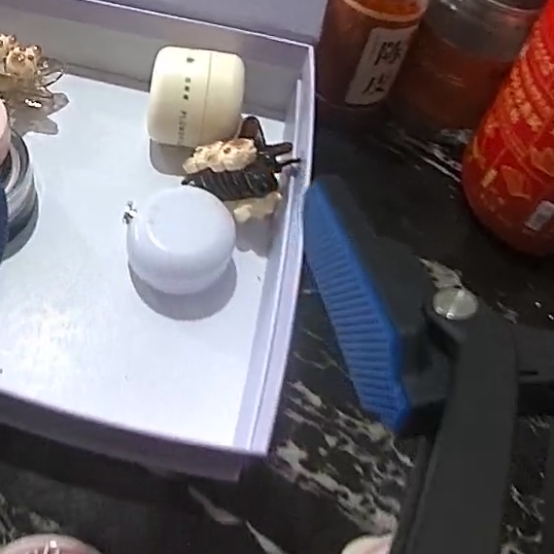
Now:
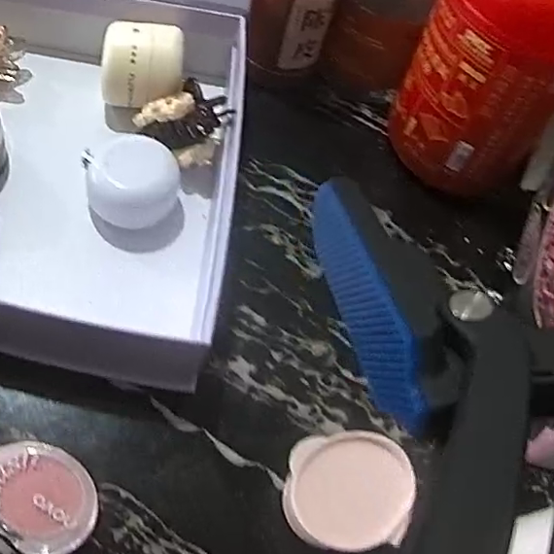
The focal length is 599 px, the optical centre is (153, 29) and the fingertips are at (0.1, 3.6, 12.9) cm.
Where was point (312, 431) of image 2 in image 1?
[364, 526]
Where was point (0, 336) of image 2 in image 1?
[21, 413]
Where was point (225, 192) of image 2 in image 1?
[285, 253]
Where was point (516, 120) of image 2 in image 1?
out of view
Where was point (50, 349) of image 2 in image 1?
[77, 430]
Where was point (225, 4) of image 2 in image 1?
[292, 30]
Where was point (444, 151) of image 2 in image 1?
[525, 209]
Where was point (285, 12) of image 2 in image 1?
[359, 43]
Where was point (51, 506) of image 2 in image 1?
out of view
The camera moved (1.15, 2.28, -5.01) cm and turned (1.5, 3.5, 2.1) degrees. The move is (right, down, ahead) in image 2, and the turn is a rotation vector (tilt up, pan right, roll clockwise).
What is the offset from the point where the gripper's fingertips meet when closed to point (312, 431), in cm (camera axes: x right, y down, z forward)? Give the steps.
Match in image 1: (364, 526)
Lens distortion: too large to triangulate
Depth by eye ≈ 22.9 cm
Right of the camera ≈ 7.5 cm
Down from the camera ≈ 19.0 cm
Offset = (right, down, depth) - fingertips = (7.5, 19.0, 22.9) - (0.1, 3.6, 12.9) = (7.4, 15.4, 10.0) cm
Would closing now pinch that exact spot? no
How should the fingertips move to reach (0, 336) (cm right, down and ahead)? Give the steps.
Match in image 1: (21, 413)
Lens distortion: too large to triangulate
Depth by eye ≈ 24.0 cm
Right of the camera ≈ -7.0 cm
Down from the camera ≈ 14.0 cm
Offset = (right, down, depth) - fingertips = (-7.0, 14.0, 24.0) - (0.1, 3.6, 12.9) = (-7.1, 10.4, 11.1) cm
Would closing now pinch that exact spot? no
